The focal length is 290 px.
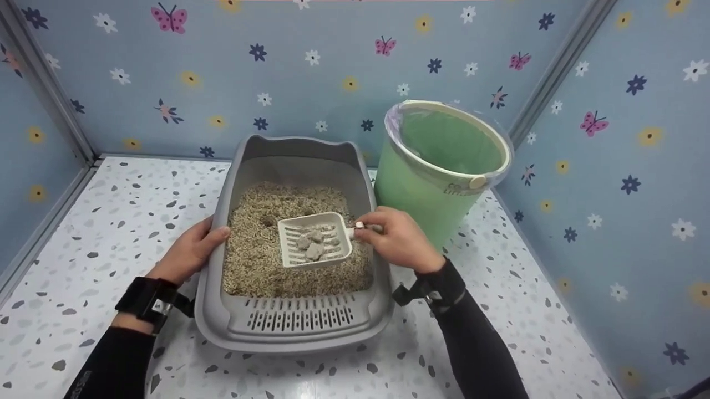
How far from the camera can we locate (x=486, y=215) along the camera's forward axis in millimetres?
869

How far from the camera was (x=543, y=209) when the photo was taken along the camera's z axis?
845 mm

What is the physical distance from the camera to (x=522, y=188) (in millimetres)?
924

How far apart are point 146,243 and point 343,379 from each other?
483 mm

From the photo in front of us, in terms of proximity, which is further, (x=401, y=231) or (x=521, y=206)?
(x=521, y=206)

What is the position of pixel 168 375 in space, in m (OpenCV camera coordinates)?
(-0.307, 0.272, 0.461)

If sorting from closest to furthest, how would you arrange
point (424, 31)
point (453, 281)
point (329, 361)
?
point (453, 281)
point (329, 361)
point (424, 31)

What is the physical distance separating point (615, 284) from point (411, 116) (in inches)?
23.34

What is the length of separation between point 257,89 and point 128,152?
40.1 cm

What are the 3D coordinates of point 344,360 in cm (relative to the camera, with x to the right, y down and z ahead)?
(-3.3, 28.3, 52.3)

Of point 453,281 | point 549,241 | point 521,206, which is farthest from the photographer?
point 521,206

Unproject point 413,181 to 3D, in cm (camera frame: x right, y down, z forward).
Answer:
(9.4, -4.1, 54.5)

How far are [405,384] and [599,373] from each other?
1.375ft

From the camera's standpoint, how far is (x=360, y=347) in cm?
54.2

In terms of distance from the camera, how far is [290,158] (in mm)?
795

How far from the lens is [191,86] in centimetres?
70.5

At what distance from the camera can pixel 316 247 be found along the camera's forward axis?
49.4 cm

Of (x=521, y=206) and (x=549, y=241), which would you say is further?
(x=521, y=206)

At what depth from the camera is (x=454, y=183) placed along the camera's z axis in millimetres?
517

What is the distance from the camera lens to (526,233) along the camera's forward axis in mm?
902

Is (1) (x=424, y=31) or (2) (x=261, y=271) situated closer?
(2) (x=261, y=271)

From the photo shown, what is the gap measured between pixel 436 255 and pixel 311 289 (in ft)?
0.890

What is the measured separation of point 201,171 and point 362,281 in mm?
521
